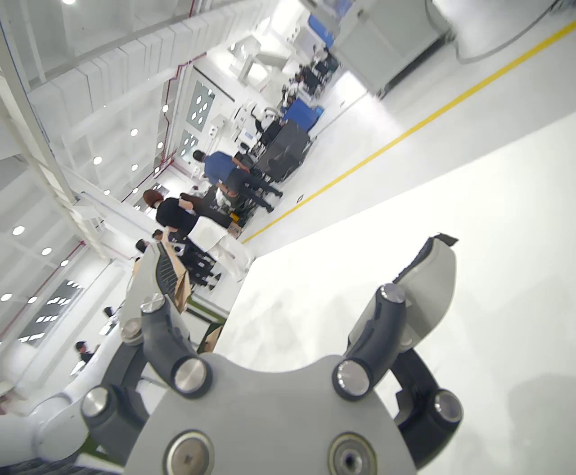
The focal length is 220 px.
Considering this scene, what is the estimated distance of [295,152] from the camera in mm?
3254

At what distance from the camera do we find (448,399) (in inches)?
2.41

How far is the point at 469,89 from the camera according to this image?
4.282ft

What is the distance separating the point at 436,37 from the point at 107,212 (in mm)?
5412

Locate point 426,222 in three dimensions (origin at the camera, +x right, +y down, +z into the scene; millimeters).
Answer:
(224, -10, 321)

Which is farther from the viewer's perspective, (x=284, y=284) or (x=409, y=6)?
(x=409, y=6)

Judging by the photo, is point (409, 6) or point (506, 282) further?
point (409, 6)

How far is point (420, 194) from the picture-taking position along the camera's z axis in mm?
361

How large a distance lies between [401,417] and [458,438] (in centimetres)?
19.1

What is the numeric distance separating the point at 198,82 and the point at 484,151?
564.1 centimetres

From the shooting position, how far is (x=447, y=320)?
22.7cm

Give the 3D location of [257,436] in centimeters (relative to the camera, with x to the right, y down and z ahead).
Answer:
(-0.5, 4.8, 4.7)

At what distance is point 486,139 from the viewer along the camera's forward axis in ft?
3.35

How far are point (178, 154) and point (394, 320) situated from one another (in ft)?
21.27

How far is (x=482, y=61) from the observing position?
134.5cm

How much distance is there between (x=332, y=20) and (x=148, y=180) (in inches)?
215.60

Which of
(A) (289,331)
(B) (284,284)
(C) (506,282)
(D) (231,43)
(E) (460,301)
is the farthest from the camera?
(D) (231,43)

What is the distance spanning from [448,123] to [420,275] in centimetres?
177.7

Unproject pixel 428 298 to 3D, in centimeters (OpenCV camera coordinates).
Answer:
(5.4, 2.5, 7.5)

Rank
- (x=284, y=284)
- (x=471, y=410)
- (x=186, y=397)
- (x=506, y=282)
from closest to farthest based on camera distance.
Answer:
1. (x=186, y=397)
2. (x=471, y=410)
3. (x=506, y=282)
4. (x=284, y=284)

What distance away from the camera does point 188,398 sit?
52mm

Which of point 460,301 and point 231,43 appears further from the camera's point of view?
point 231,43

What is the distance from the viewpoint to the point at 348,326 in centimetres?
33.4
